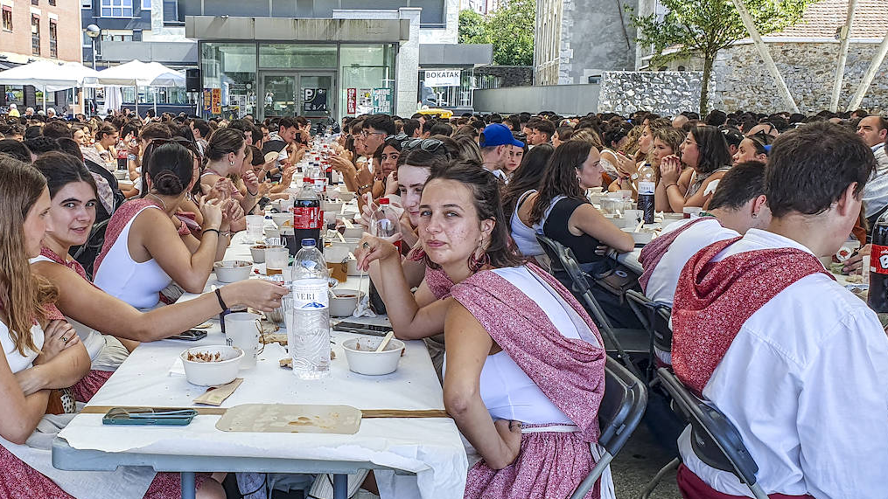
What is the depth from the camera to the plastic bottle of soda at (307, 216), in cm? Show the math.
Edges: (309, 178), (295, 254)
Actual size parallel to the image plane: about 38.2 cm
Size in the image = sqrt((309 - 295)^2 + (254 - 178)^2) = 77 px
Focal length: about 890 px
Depth = focal length * actual size / size in the image = 890 * 38.2 / 77 = 441.5 cm
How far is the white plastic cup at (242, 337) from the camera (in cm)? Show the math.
Edges: (242, 311), (242, 369)
Actual size parallel to the image plane: about 19.2 cm
Size in the image = 369 - 311 = 58 px
Depth = focal length * actual size / size in the image = 890 * 19.2 / 58 = 294.6 cm
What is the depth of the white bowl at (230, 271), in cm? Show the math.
Edges: (213, 272), (252, 270)
Actual size parallel to the image plane: about 18.2 cm
Size in the image = sqrt((252 - 213)^2 + (272 - 270)^2) = 39 px
Depth = focal length * actual size / size in the image = 890 * 18.2 / 39 = 415.3 cm
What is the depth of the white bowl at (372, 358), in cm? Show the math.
Edges: (340, 346), (405, 346)
Actual size parallel to the image plane: about 19.8 cm
Size in the image = 405 - 340 = 65 px
Depth = focal length * actual size / size in the image = 890 * 19.8 / 65 = 271.1 cm
